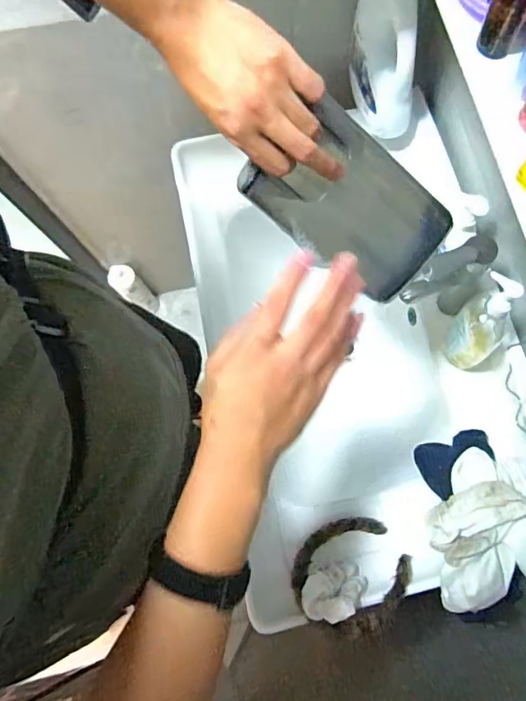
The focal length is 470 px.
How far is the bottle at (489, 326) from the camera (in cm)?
65.8
